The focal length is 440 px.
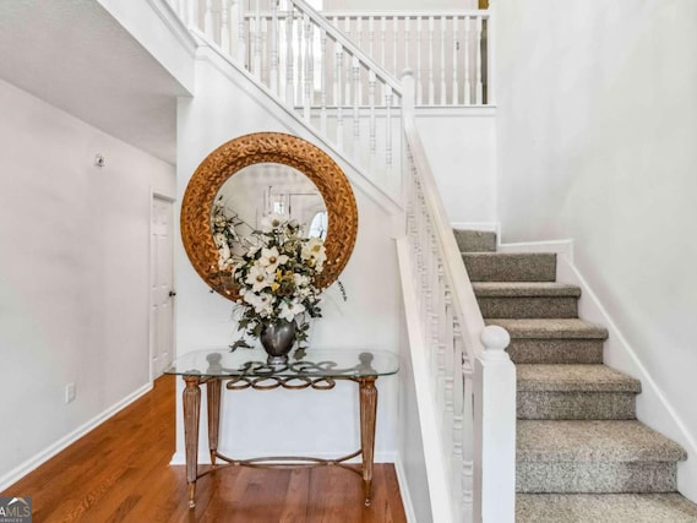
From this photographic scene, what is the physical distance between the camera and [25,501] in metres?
2.24

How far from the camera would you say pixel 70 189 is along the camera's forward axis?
3041 mm

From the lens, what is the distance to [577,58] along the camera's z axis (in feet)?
8.46

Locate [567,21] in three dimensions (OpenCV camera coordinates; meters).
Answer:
(1.35, -1.48, 2.70)

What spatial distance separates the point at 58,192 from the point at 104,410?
169 centimetres

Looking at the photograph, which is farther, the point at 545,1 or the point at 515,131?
the point at 515,131

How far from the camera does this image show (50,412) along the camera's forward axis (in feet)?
9.19

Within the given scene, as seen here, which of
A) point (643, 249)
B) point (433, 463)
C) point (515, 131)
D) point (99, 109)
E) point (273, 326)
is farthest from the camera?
point (515, 131)

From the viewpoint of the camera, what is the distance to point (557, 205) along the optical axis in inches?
112

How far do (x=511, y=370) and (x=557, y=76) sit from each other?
243 centimetres

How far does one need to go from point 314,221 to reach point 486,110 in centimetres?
223

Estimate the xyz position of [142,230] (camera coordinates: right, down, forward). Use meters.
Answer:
(-1.93, -0.29, 4.08)

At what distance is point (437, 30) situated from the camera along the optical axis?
433 cm

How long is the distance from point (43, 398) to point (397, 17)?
412 centimetres

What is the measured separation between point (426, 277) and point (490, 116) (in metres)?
2.66

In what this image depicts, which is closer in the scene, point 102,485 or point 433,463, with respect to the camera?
point 433,463

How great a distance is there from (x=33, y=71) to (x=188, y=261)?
1.28 metres

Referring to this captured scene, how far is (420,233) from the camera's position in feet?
6.88

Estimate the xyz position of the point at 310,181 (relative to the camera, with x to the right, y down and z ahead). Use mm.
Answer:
(-241, -504, 2760)

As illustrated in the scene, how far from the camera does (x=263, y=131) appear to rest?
8.89 feet

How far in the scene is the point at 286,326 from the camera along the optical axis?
2.40 m

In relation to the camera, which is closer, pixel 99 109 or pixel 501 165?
pixel 99 109

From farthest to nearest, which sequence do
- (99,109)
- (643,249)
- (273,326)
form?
(99,109), (273,326), (643,249)
